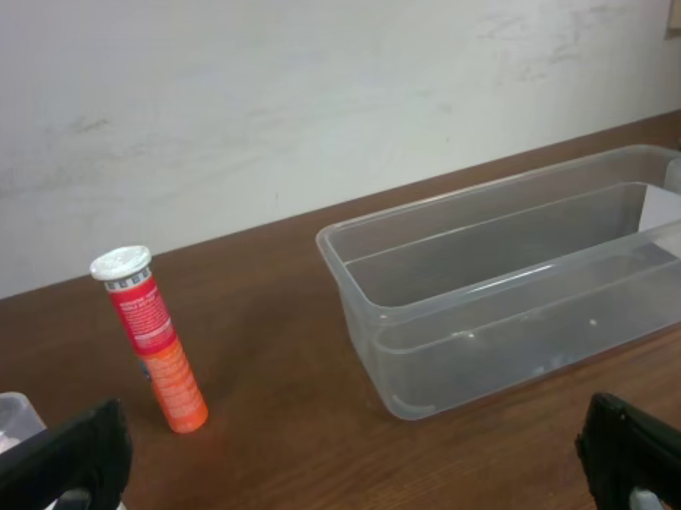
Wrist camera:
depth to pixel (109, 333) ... 47.6cm
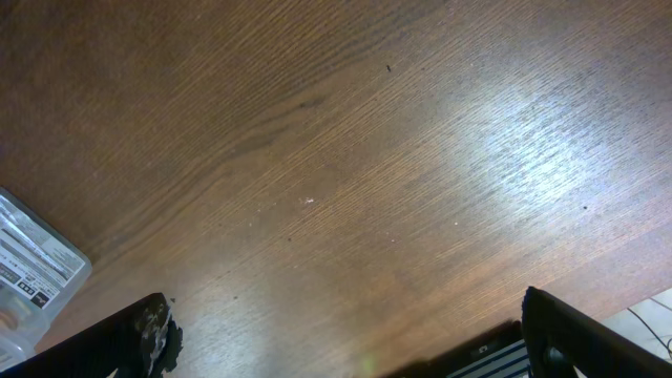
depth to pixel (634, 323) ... 37.6cm
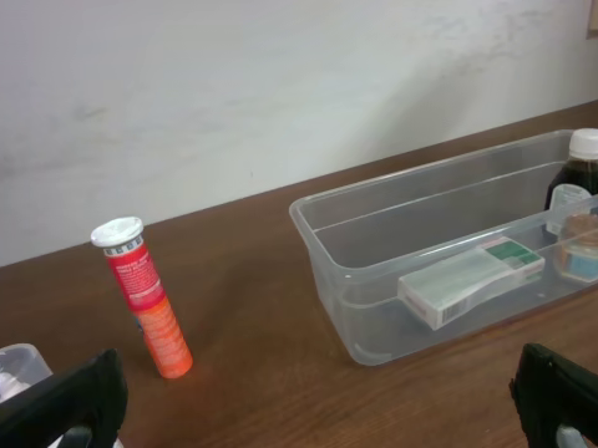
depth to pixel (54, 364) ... 38.5cm
